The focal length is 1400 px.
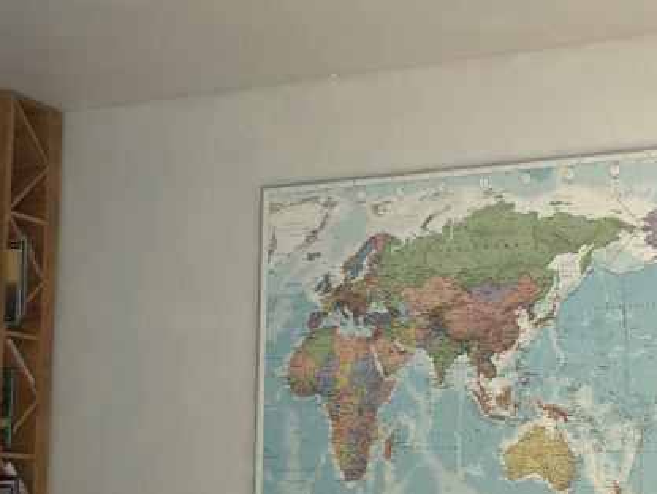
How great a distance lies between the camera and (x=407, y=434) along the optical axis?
6501 millimetres

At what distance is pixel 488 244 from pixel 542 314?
0.43 meters

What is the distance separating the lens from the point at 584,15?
612 cm

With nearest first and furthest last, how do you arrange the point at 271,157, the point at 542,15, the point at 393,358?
the point at 542,15, the point at 393,358, the point at 271,157

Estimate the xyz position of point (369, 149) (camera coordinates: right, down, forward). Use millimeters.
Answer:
(206, -470, 6907)

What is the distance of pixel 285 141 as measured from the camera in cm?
714

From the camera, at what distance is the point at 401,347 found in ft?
21.7

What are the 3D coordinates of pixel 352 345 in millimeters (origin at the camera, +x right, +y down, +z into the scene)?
(115, 475, 6728)

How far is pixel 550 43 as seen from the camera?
21.3 ft

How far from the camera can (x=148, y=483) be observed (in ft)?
23.5

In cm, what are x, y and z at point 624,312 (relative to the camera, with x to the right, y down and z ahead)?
(131, 29, 612)

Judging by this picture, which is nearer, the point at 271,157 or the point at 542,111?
the point at 542,111

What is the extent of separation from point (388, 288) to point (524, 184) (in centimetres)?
82

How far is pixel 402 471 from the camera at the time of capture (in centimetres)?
648

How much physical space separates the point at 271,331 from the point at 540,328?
1.41m

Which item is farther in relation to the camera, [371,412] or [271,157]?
[271,157]

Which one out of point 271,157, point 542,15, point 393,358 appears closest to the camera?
point 542,15

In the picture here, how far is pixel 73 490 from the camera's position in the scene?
24.1 feet

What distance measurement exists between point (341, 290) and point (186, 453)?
1.16 m

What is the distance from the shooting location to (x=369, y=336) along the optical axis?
6.69 m

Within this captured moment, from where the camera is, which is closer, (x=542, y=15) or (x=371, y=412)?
(x=542, y=15)

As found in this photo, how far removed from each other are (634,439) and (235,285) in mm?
2218

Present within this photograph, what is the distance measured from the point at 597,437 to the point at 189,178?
259cm
